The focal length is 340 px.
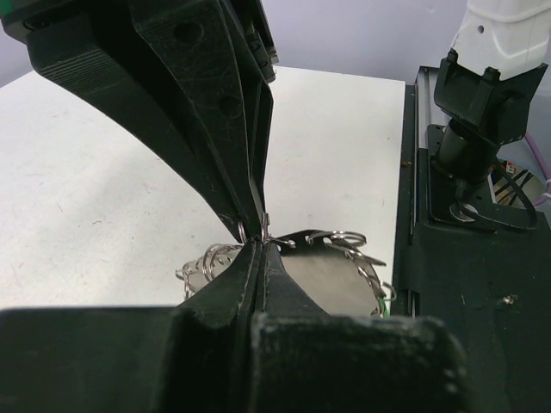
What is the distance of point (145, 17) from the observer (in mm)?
88

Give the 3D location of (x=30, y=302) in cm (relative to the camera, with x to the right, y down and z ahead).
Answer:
(-22.4, 8.5, 30.8)

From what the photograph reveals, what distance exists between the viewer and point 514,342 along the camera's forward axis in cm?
27.6

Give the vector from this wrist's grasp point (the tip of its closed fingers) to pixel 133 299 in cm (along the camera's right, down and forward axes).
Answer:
(-12.4, 6.5, 16.1)

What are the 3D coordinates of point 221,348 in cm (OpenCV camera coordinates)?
(-0.7, 1.9, 4.6)

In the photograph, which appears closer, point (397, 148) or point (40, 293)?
point (40, 293)

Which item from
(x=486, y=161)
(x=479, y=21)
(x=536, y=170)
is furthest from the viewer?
(x=536, y=170)

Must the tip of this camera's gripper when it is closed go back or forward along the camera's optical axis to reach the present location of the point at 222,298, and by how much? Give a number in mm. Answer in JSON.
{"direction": "back", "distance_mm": 65}

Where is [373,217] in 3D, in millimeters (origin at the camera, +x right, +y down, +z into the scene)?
(112, 8, 380)

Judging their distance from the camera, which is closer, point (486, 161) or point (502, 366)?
point (502, 366)

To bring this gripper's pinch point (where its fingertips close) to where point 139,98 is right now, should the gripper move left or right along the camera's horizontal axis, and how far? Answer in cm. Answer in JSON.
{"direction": "left", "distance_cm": 4.0}

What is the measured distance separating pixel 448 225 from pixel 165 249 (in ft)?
0.995

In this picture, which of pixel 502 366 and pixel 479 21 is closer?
pixel 502 366

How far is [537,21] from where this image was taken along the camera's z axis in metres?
0.275

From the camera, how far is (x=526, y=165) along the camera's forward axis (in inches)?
17.51

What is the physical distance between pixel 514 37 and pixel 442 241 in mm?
194

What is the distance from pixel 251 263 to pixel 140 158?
395 mm

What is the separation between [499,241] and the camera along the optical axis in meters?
0.350

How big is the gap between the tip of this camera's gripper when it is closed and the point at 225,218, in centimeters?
2.6

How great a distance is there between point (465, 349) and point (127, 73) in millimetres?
308

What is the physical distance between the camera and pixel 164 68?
0.119m

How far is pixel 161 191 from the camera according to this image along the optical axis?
0.412m

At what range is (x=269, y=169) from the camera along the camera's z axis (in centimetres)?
43.7

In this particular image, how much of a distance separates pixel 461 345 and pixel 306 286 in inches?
7.99

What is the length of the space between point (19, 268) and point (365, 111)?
0.498 m

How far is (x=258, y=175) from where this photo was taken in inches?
6.67

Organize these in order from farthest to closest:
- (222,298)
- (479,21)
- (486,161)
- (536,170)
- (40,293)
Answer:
(536,170) → (486,161) → (40,293) → (479,21) → (222,298)
